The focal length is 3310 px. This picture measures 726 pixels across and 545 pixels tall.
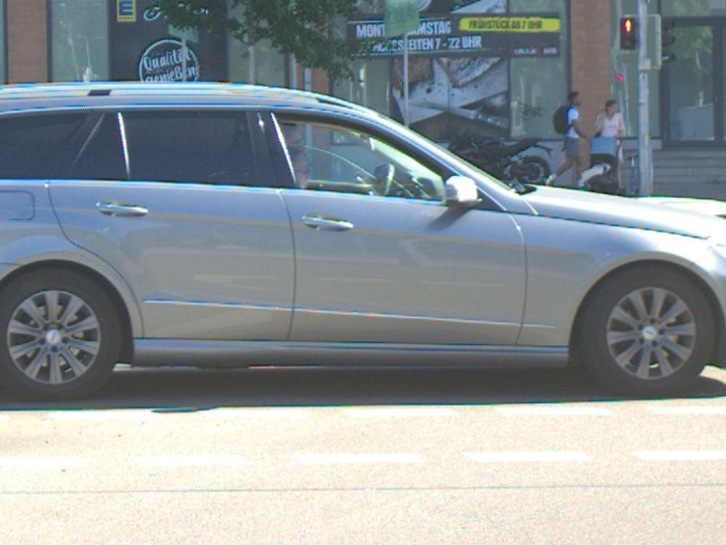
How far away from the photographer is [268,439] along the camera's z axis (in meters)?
14.3

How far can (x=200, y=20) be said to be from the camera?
177 ft

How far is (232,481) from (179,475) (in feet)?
1.00

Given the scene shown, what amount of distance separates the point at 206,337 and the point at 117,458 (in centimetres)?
222

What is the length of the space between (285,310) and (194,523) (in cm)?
412

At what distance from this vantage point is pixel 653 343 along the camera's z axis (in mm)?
16057

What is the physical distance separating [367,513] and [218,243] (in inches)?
152

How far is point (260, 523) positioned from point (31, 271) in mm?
4389

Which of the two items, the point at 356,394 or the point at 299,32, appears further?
the point at 299,32

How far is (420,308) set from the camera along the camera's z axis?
15.8 metres

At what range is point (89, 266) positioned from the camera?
51.0 ft

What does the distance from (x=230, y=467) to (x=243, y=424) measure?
1563 millimetres

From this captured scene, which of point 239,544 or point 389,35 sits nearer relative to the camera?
point 239,544

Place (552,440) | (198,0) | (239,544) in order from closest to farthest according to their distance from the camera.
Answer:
(239,544)
(552,440)
(198,0)

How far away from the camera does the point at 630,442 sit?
568 inches

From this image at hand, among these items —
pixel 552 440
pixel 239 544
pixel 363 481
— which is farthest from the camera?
pixel 552 440

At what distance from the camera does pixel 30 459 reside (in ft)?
44.1

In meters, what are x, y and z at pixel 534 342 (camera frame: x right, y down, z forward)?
(0.83, 0.34, 16.05)

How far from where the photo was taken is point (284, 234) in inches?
618

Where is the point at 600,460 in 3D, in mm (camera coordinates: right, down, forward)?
(965, 761, 13625)

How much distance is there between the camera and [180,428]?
1467 centimetres

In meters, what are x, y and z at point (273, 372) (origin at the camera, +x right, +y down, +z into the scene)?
(-0.45, 0.50, 16.59)

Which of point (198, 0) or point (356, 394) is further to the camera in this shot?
point (198, 0)
